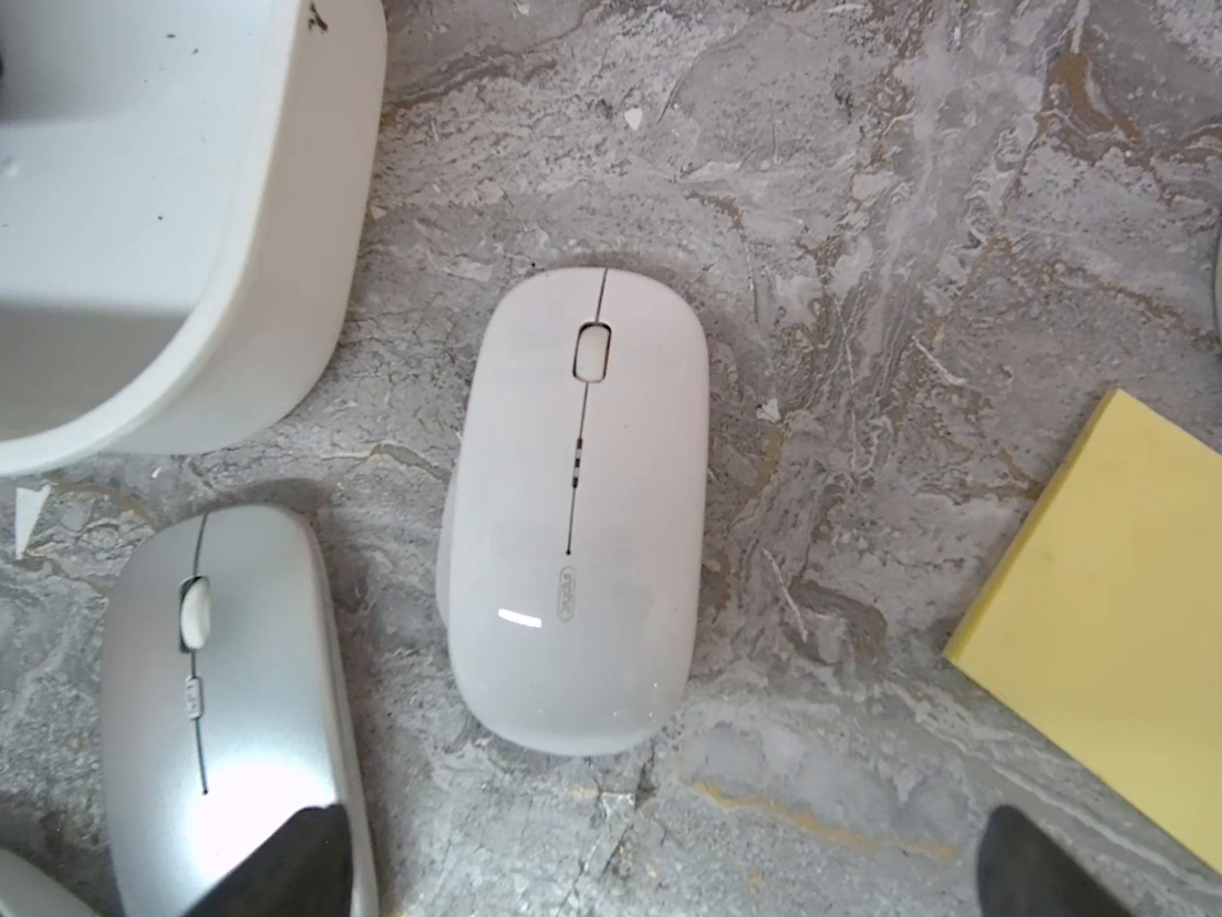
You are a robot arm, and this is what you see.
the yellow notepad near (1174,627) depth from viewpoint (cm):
17.4
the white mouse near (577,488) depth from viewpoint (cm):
16.7
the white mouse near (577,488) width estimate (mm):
59
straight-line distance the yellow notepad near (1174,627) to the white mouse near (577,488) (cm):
14.3
